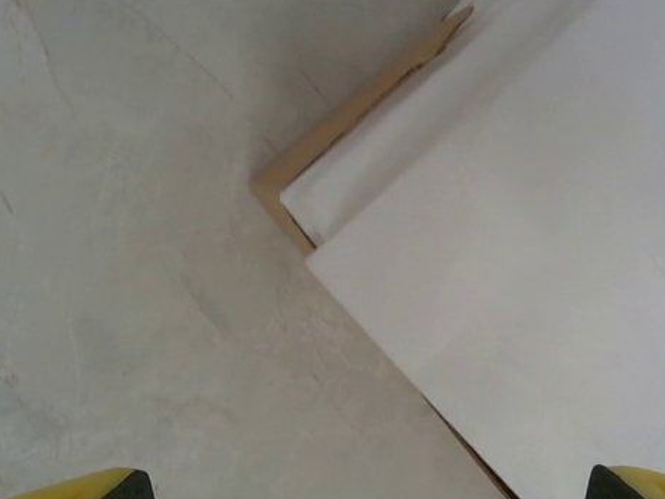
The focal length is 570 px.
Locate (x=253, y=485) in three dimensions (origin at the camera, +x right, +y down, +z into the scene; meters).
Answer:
(-0.027, 0.079, 0.188)

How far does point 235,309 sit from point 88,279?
0.043 m

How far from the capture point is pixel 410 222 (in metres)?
0.120

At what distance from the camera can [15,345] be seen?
16.4cm

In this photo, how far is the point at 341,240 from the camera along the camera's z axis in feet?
0.386

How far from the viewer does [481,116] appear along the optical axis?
12.0 centimetres

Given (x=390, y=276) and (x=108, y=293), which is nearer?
(x=390, y=276)

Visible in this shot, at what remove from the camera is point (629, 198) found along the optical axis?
0.133 m

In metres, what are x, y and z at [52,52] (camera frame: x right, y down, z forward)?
(-0.074, -0.052, 0.156)

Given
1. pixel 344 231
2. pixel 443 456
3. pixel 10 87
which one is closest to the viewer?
pixel 344 231

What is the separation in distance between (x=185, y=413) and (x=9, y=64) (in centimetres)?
10.9

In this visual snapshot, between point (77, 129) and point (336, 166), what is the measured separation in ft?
0.275

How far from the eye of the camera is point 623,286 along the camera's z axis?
0.137m

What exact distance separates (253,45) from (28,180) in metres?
0.073

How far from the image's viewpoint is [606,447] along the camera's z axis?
0.144 meters

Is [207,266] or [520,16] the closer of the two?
[520,16]

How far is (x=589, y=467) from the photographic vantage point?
0.144 m

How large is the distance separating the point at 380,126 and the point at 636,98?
0.204 ft

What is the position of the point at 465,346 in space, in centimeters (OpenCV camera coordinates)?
(3.1, 2.3, 12.9)

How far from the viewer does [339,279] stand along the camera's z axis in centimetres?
11.9

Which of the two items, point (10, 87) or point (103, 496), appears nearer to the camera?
point (103, 496)

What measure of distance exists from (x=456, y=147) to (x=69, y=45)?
10.8 cm

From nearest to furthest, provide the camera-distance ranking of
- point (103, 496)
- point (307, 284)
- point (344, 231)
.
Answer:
point (103, 496) → point (344, 231) → point (307, 284)
